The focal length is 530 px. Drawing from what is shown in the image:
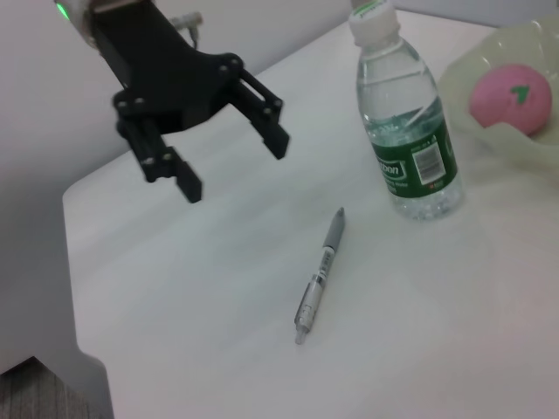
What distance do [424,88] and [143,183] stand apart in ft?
1.507

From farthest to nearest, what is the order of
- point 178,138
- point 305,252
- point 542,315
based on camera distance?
point 178,138
point 305,252
point 542,315

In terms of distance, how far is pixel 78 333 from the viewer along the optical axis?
530 mm

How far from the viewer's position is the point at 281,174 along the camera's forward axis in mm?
605

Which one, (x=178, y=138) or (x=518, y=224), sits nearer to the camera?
(x=518, y=224)

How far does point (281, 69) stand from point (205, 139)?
187 mm

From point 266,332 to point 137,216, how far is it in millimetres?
308

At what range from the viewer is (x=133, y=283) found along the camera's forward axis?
558 mm

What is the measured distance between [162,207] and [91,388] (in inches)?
21.58

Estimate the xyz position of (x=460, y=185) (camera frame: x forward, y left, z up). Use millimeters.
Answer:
(447, -147, 21)

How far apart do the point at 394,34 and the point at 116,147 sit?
0.591 m

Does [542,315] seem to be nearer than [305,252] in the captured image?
Yes

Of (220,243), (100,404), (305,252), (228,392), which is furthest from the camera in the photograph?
(100,404)

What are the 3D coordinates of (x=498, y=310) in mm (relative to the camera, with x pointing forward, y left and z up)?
(357, -143, -67)

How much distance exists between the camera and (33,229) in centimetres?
84.4

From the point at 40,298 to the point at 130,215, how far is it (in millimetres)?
339

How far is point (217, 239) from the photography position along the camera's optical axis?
1.824 feet

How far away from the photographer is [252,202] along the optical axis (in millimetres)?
584

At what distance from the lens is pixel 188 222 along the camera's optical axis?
0.607 metres

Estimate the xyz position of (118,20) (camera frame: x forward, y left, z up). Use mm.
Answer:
(379, 118, 135)

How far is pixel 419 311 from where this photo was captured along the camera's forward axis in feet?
1.253

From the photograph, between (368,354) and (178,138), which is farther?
(178,138)

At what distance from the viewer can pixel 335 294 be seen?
0.427 m
